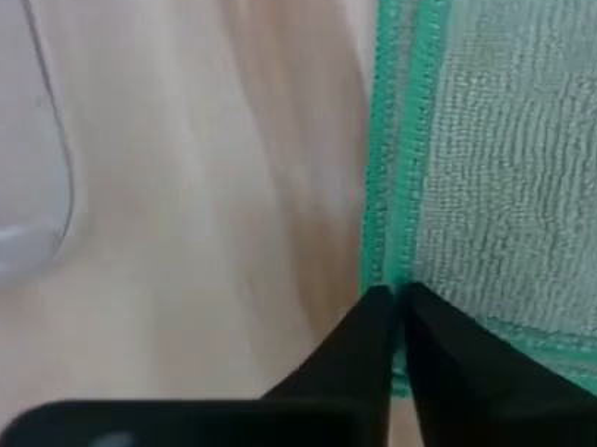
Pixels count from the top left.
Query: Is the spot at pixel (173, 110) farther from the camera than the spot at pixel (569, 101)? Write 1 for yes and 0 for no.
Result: 1
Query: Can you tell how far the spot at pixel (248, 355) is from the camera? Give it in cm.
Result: around 12 centimetres
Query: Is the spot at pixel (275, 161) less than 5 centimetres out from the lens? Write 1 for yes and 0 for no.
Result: 0
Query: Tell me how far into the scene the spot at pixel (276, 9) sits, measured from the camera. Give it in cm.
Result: around 11 centimetres
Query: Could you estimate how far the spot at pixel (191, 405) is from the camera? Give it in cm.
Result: around 4 centimetres
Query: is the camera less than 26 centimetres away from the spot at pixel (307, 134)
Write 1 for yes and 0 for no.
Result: 1
